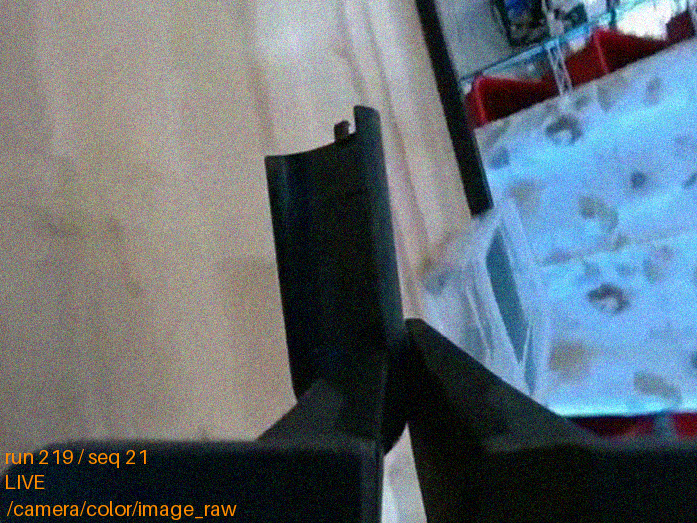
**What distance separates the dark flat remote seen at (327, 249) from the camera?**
0.110 metres

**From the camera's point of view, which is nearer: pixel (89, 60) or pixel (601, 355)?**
Pixel (89, 60)

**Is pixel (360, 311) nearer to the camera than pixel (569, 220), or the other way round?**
Pixel (360, 311)

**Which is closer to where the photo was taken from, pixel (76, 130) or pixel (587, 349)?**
Pixel (76, 130)

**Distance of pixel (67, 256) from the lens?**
0.135 metres

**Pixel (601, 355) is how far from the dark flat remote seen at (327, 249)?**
1.280 metres

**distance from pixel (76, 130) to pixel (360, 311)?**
0.112 metres

